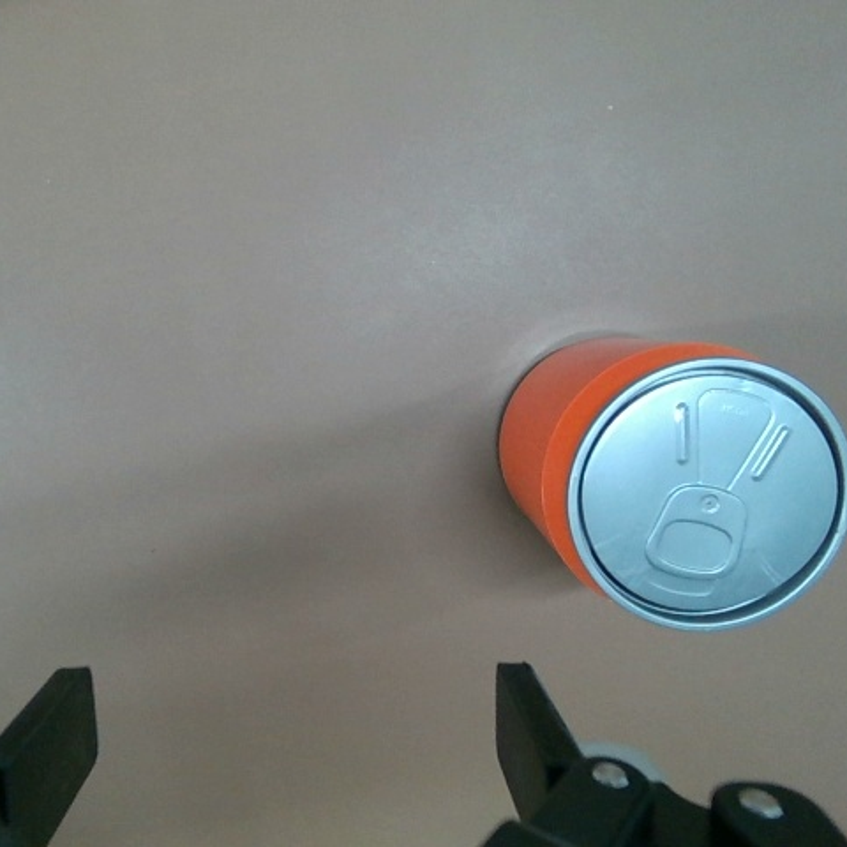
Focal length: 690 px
Input: Can I get the width of the can? Round it. Reply in plain English.
Output: It's about 0.16 meters across.
Input: What's the overall length of the can? Round it. Reply in plain English.
Output: That's around 0.24 meters.
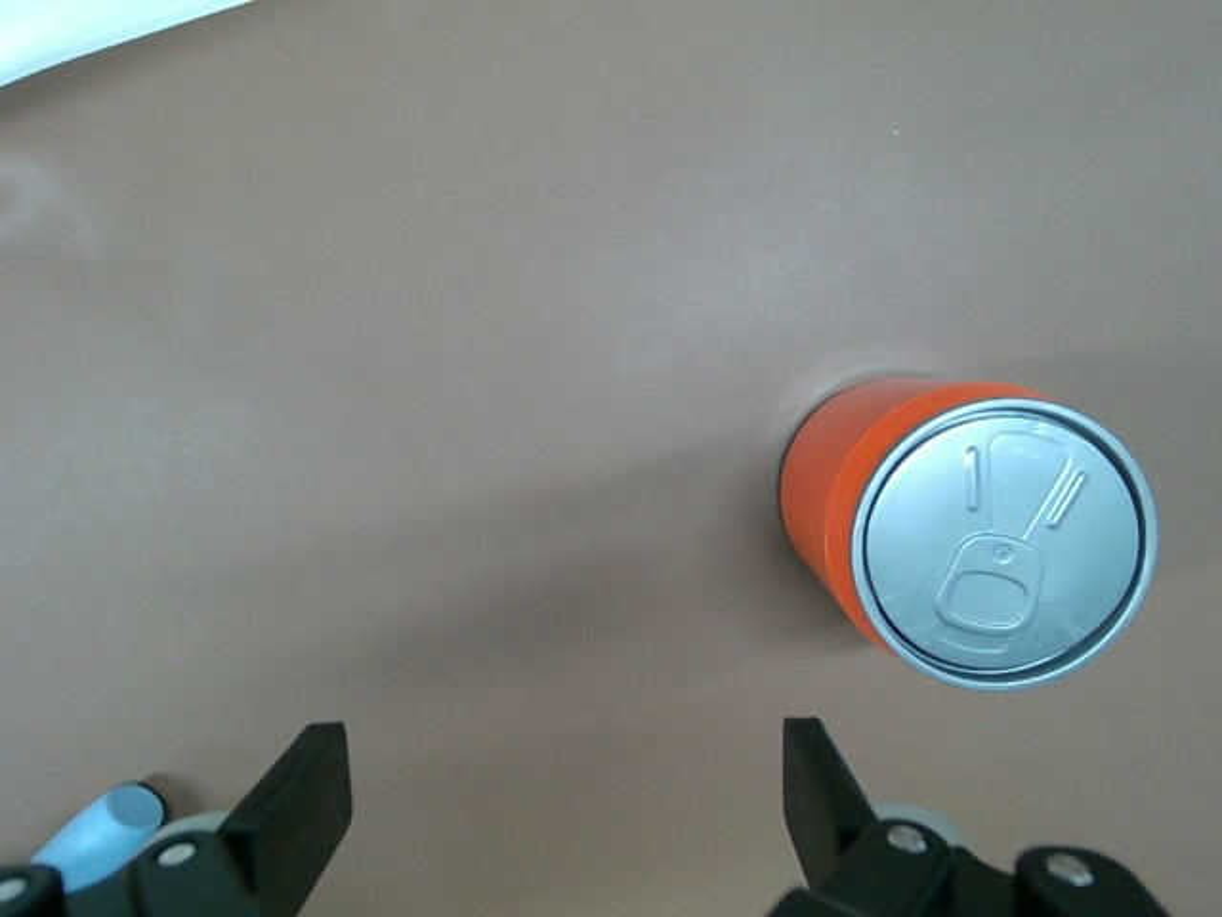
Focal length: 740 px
Input: Can I get the width of the grey pull-tab lid? Round it. Reply in plain English.
Output: It's about 0.17 meters across.
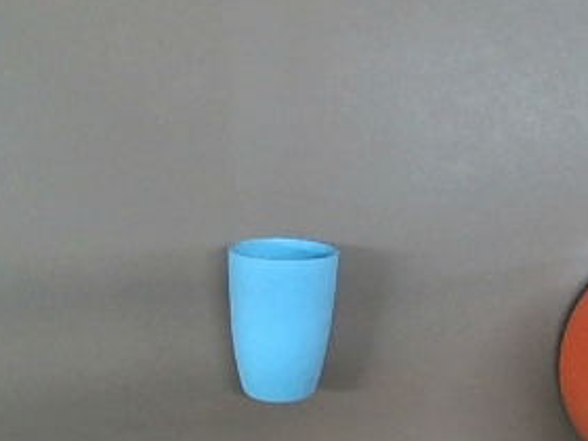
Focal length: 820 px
Input: Can I get the width of the light-blue cup? Round it. Reply in plain English.
Output: It's about 0.07 meters across.
